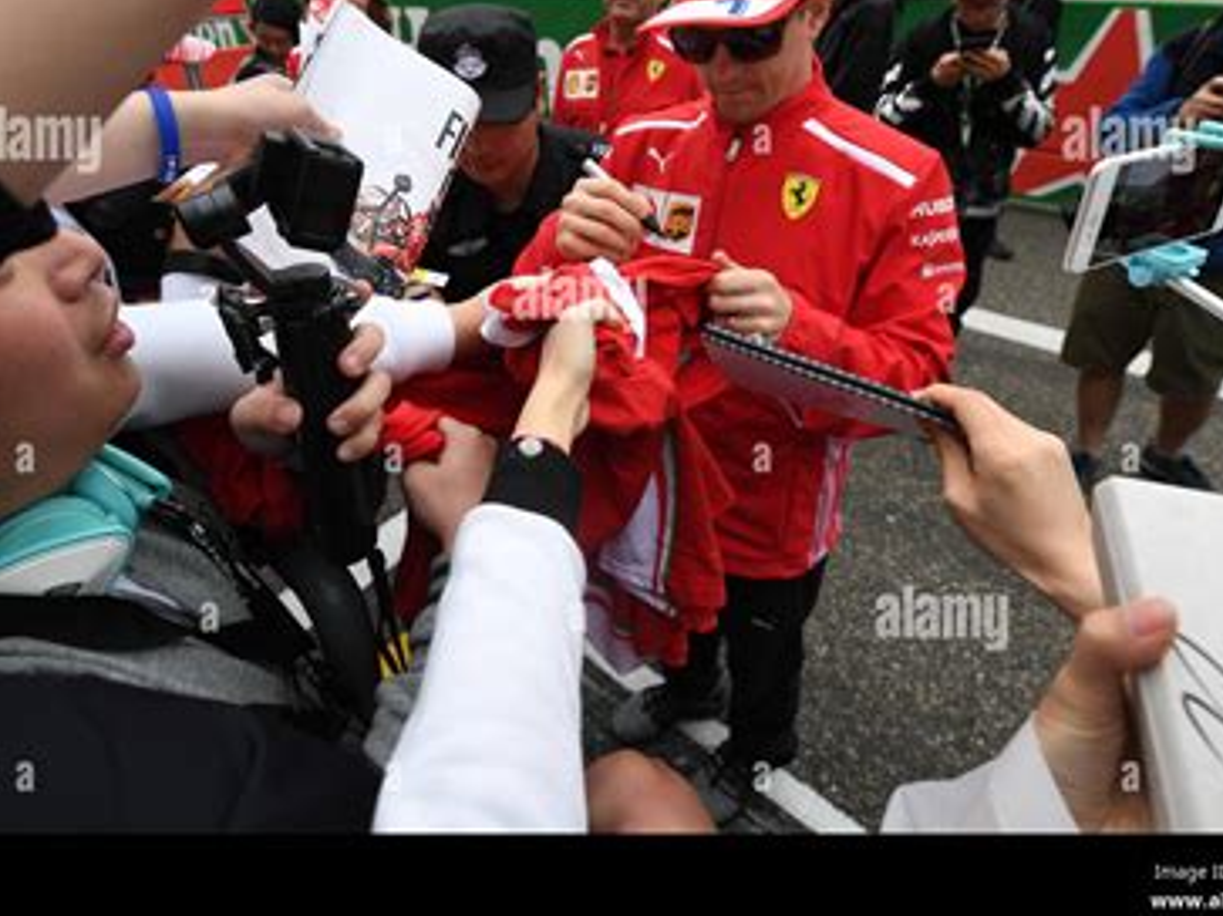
distance camera the white paper near (385, 122)

879 mm from the camera.

What's the depth to the notebook near (817, 385)?

Depth: 739 mm.

